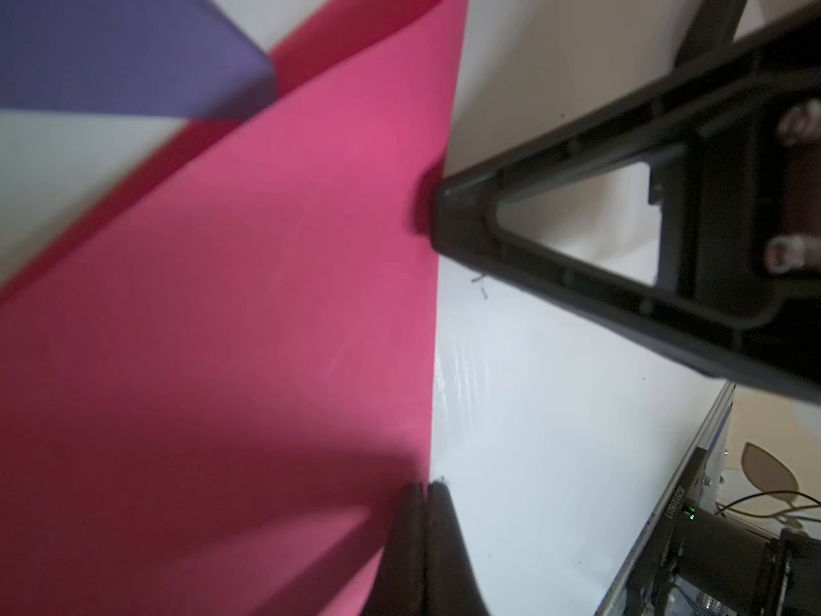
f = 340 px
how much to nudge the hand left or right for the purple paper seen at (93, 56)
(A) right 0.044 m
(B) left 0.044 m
B
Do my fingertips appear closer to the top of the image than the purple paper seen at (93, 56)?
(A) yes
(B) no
B
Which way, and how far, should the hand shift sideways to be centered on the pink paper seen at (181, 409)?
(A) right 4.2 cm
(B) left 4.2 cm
B
